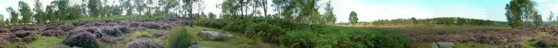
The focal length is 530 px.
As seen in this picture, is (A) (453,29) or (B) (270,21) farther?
(A) (453,29)

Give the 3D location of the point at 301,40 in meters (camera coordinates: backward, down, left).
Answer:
(-26.50, 0.84, -1.12)

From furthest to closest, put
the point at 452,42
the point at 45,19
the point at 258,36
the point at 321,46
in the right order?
1. the point at 45,19
2. the point at 452,42
3. the point at 258,36
4. the point at 321,46

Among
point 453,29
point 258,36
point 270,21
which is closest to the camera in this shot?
point 258,36

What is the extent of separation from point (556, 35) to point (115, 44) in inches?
1649

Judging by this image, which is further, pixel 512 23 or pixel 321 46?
pixel 512 23

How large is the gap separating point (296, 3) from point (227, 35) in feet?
56.1

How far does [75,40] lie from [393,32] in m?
29.0

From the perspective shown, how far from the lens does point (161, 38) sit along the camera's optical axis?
26.1 m

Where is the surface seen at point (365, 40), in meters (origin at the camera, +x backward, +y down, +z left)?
(-28.61, 0.91, -4.64)

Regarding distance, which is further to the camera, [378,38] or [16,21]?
[16,21]

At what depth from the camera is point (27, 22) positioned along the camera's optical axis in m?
73.4

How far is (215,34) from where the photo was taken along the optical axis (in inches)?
1199

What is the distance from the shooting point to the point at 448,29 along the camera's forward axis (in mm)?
59219

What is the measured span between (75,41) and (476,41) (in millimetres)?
32752

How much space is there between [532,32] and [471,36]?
43.1ft

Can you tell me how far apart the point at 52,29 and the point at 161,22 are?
2011cm

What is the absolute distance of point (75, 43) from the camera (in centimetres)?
2348

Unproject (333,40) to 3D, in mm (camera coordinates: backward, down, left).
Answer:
(-25047, 761, -2576)

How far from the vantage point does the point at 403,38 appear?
3988 cm

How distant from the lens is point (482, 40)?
4409 centimetres

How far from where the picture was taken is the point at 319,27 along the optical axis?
32.7 metres

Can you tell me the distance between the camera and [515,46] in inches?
1597
